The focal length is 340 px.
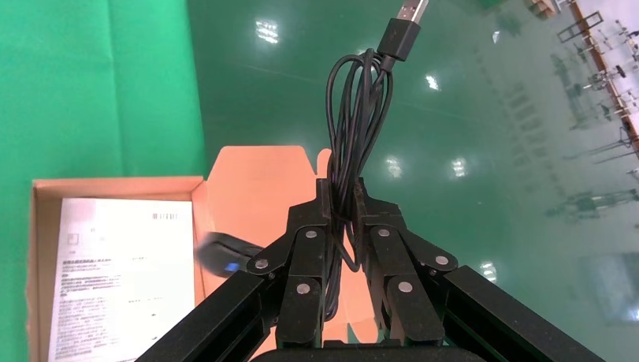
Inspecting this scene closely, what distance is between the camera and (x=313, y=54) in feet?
2.512

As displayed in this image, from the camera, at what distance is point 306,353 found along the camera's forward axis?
6.6 cm

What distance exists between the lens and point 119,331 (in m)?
0.389

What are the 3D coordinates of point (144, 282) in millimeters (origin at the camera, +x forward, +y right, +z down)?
(420, -217, 126)

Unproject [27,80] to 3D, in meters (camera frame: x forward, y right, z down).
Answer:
(0.415, -0.354, -0.122)

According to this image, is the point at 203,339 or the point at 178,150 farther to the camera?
the point at 178,150

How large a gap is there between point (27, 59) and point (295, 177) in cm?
37.8

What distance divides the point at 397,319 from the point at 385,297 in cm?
1.1

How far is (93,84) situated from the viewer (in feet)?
1.502

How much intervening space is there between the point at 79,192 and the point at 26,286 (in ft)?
0.364

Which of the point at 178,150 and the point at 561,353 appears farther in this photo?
the point at 178,150

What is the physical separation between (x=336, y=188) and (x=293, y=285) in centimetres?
7.0

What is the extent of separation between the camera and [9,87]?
15.79 inches

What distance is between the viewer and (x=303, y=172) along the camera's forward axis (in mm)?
574

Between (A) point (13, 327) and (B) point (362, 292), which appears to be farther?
(B) point (362, 292)

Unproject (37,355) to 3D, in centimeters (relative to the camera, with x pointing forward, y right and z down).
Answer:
(33.8, -28.3, 17.5)

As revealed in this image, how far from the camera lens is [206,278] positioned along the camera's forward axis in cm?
45.9

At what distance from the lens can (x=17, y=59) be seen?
0.415 meters

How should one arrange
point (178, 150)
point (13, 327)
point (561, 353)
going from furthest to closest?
point (178, 150) → point (13, 327) → point (561, 353)

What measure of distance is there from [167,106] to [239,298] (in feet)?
1.620

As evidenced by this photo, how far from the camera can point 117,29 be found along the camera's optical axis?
505 mm

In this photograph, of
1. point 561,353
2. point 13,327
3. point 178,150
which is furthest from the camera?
point 178,150

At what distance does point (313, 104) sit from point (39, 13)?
0.444 m
